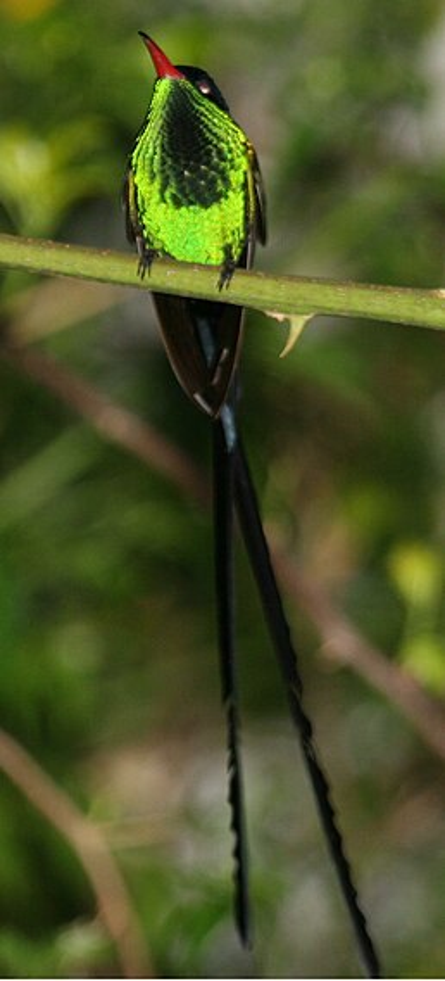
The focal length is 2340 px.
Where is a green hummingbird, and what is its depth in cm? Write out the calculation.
Position in the image: (200, 342)
Opposite edges: (145, 38), (373, 971)
Size in pixels = sqrt((373 - 145)^2 + (971 - 38)^2) = 960 px
Real size ≈ 24.5 cm
Depth = focal length * real size / size in pixels = 2340 * 24.5 / 960 = 59.7 cm
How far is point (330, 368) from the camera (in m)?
0.774
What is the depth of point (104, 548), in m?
0.784
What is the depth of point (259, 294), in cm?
50.6
